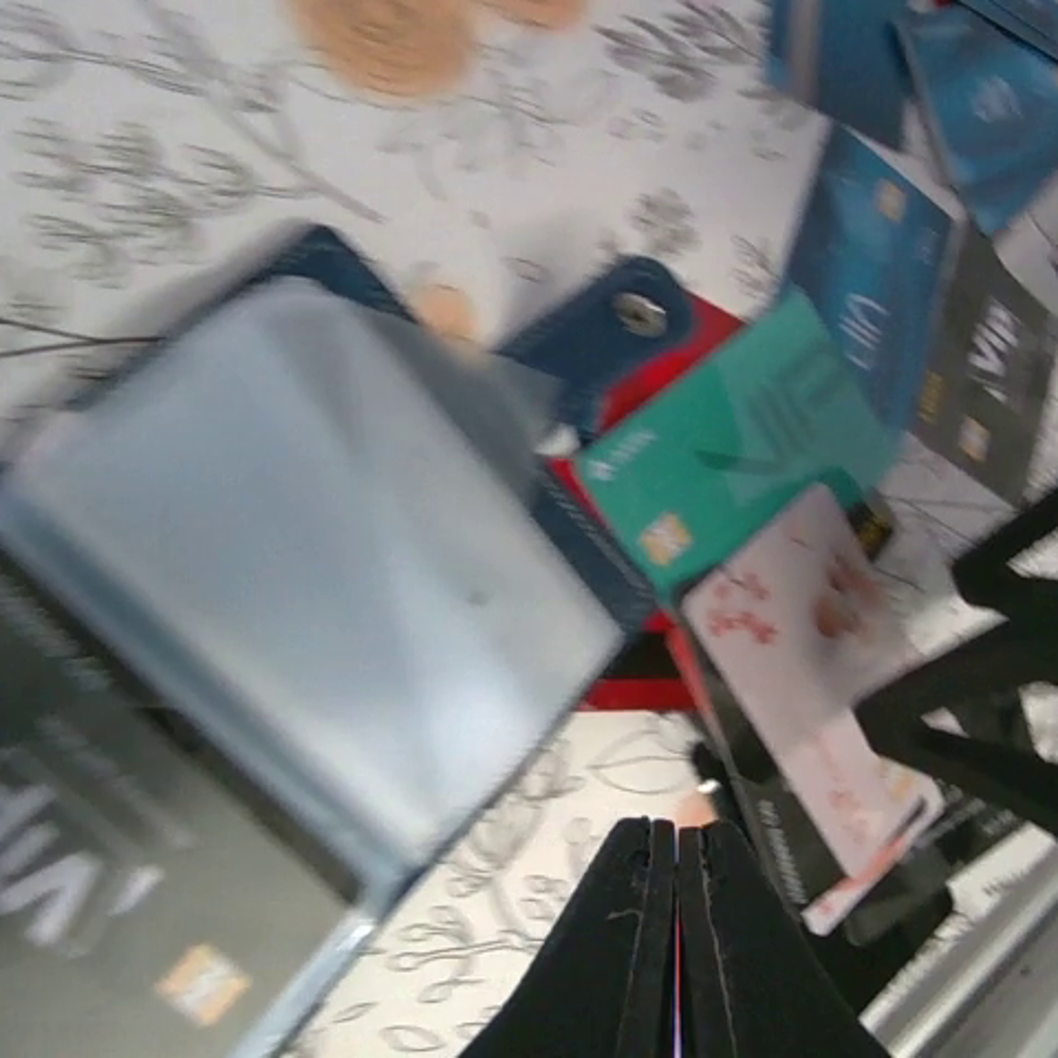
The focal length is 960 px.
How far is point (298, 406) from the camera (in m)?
0.165
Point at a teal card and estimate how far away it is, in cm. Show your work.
Location: (759, 428)
Edge pixels: (681, 377), (781, 508)
Apparent span = sqrt((781 - 681)^2 + (508 - 377)^2) = 165 px
Physical span: about 4.1 cm
Distance = focal length * physical span / apparent span = 960 * 4.1 / 165 = 23.9 cm
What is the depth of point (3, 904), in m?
0.136
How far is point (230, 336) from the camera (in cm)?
16.2
